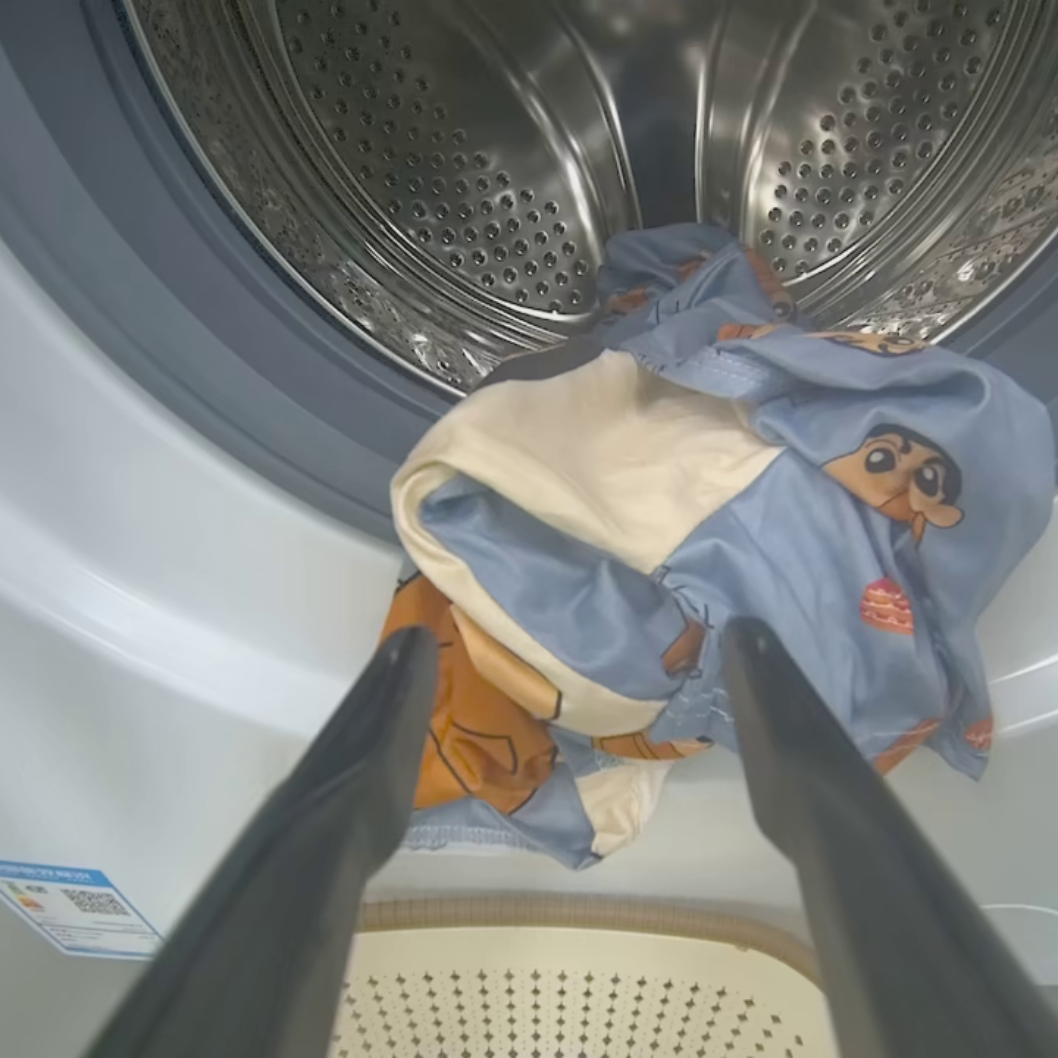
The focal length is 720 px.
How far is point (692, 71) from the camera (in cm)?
41.1
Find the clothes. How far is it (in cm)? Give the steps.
Position in the image: (778, 573)
Opposite edges: (398, 532), (1013, 568)
Size in pixels = √((1013 - 398)² + (568 - 532)²) = 616 px
True size ≈ 15.8 cm
Distance from the camera = focal length · true size / size in pixels = 720 · 15.8 / 616 = 18.5 cm
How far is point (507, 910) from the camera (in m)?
0.30
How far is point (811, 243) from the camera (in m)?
0.47
